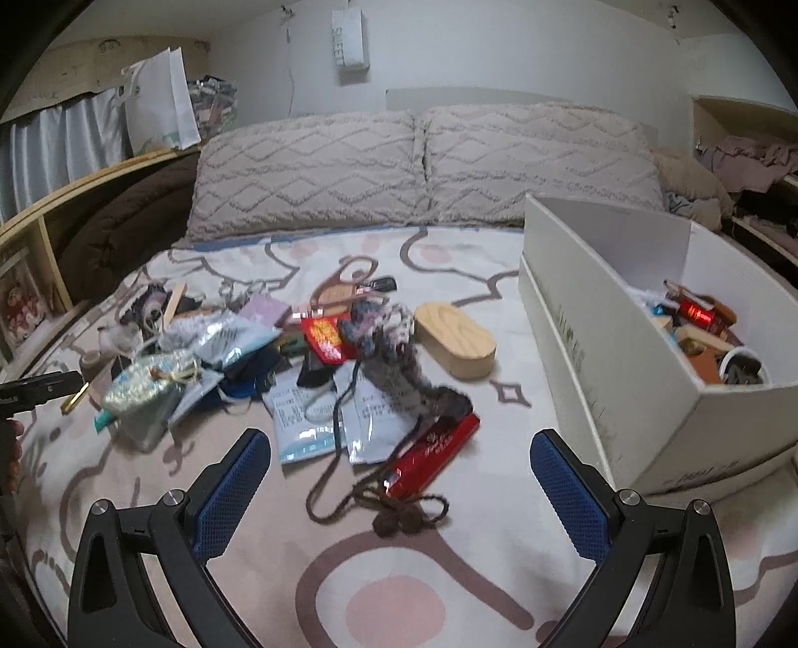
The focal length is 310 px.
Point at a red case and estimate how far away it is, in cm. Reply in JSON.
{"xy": [414, 471], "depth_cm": 16.6}
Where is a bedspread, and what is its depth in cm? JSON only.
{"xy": [499, 572], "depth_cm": 11.6}
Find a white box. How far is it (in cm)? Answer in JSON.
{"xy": [649, 392], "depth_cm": 9.2}
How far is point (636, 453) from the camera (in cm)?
9.5
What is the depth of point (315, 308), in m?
0.30
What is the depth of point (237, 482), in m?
0.08
